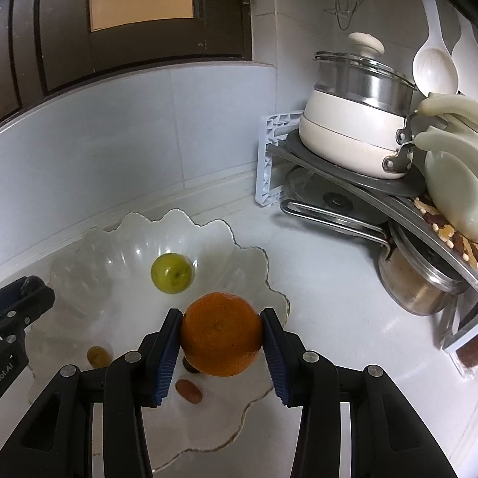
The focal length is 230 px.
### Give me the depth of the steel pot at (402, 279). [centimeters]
22.6

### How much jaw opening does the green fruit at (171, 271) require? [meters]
0.049

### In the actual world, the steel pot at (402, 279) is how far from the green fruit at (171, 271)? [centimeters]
29.4

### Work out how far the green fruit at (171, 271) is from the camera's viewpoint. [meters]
0.248

